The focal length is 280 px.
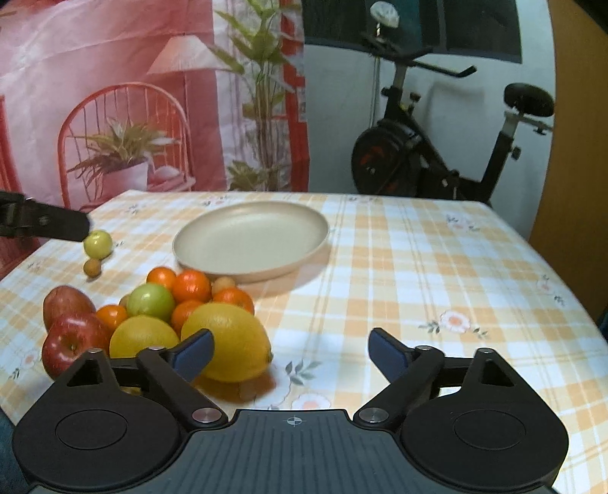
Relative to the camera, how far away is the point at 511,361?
0.581 feet

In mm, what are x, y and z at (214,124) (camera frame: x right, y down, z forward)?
(-246, -458, 810)

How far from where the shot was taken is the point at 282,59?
0.842 m

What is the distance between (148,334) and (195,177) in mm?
785

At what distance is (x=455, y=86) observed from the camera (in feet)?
3.362

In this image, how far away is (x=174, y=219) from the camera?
46.8 centimetres

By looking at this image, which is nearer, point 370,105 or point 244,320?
point 244,320

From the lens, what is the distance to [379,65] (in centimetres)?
135.6

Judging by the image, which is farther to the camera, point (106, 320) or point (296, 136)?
point (296, 136)

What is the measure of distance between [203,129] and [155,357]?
2.885ft

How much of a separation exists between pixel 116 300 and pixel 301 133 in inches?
38.48

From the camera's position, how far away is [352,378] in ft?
0.634

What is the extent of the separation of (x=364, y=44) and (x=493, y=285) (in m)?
1.390

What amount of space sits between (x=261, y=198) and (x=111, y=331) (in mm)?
390

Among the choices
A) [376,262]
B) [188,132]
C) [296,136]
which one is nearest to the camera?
[376,262]

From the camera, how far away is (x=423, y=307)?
250 millimetres

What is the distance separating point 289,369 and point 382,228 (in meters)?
0.266

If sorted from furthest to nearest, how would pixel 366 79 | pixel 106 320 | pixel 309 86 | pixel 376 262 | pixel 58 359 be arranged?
1. pixel 366 79
2. pixel 309 86
3. pixel 376 262
4. pixel 106 320
5. pixel 58 359

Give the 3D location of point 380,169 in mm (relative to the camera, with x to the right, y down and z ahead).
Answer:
(453, -491, 1330)

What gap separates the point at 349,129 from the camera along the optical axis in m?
1.493

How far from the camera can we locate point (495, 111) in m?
0.894

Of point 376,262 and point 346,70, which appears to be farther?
point 346,70

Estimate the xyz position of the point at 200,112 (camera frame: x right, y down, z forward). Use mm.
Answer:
(-281, -479, 761)
